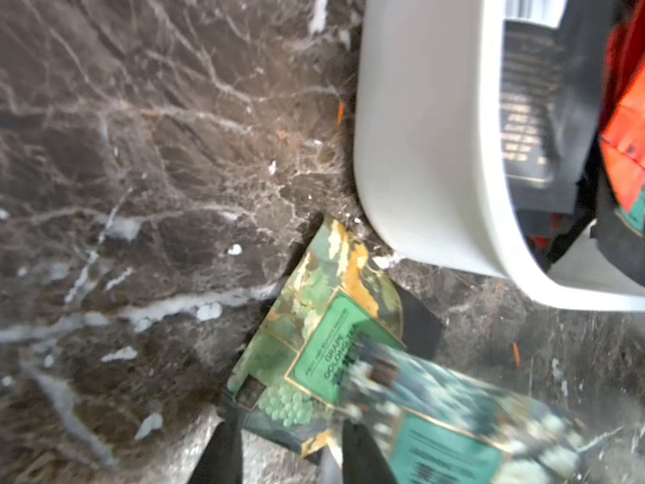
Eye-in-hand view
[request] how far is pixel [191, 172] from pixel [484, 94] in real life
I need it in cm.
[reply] approx. 8.3cm
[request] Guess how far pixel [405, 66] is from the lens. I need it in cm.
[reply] approx. 10.6cm
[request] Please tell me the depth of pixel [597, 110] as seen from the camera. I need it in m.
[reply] approx. 0.135m
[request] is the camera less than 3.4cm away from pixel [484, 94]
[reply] nope
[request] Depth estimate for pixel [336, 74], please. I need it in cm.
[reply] approx. 13.7cm
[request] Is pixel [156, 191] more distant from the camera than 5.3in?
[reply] nope
